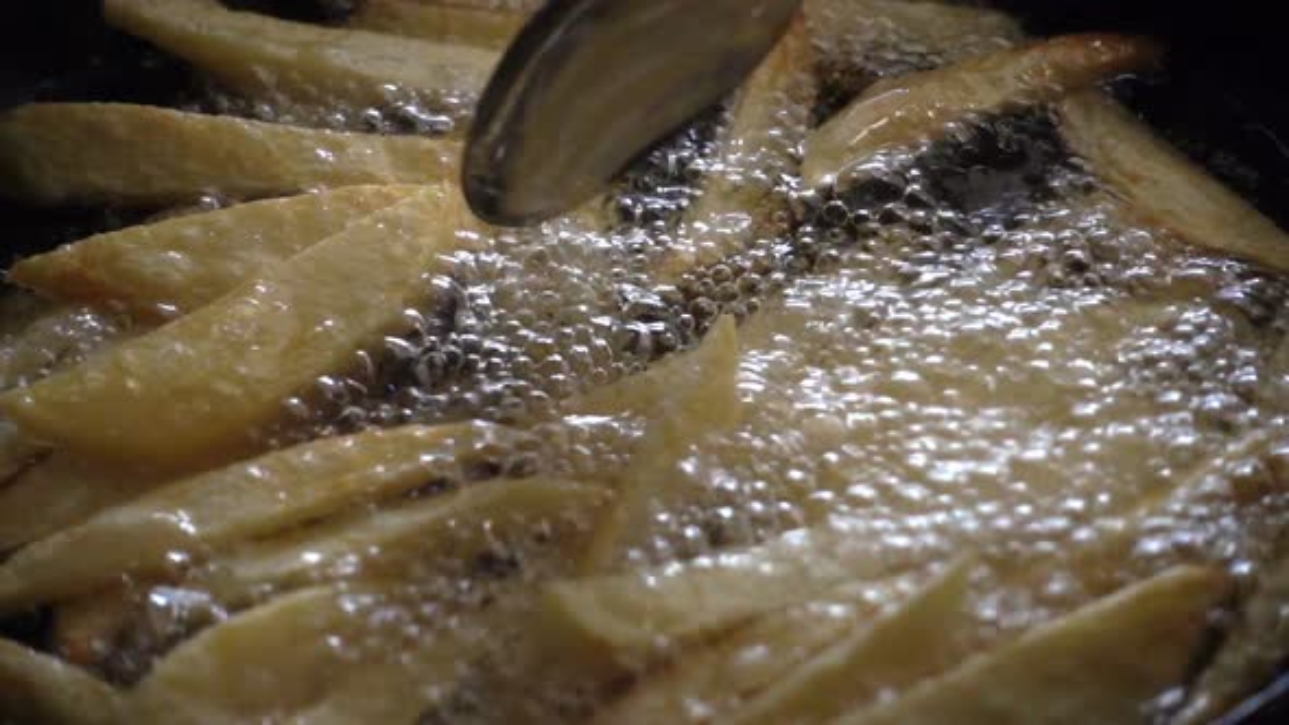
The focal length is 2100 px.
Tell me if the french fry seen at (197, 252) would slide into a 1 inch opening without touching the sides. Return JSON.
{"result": true}
